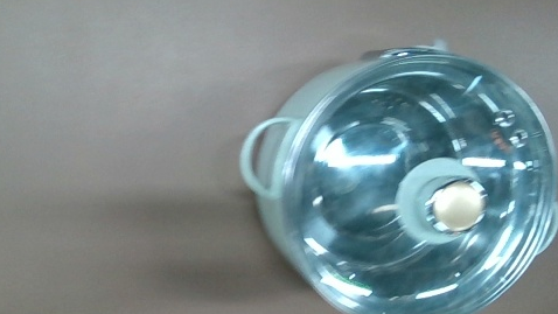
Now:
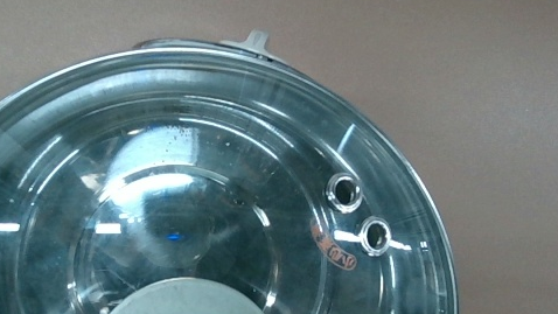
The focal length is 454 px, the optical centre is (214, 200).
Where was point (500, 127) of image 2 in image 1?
out of view
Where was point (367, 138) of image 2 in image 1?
[508, 90]
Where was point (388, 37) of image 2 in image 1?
[488, 29]
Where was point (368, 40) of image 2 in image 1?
[476, 32]
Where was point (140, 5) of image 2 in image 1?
[337, 20]
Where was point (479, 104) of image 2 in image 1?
[548, 69]
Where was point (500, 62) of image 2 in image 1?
out of view
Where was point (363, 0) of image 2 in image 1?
[473, 6]
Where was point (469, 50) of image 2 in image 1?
[542, 34]
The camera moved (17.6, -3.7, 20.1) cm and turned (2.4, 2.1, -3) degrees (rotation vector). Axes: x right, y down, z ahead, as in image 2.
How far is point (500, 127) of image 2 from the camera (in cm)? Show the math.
Match in image 1: out of view, so can't triangulate
Depth ~ 34.9 cm
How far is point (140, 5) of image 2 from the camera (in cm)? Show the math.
Match in image 1: (337, 20)
Lens distortion: small
Without the rotation = (337, 20) rotated by (-2.4, -2.1, 3) degrees = (326, 49)
Disparity in x = 326 - 140 = 186 px
Pixels from centre = 326 - 214 = 112 px
Depth = (focal length * move right - pixels from centre * move ahead) / disparity = (454 * 17.6 - 112 * 20.1) / 186 = (7990.4 - 2251.2) / 186 = 5739.2 / 186 = 30.9 cm
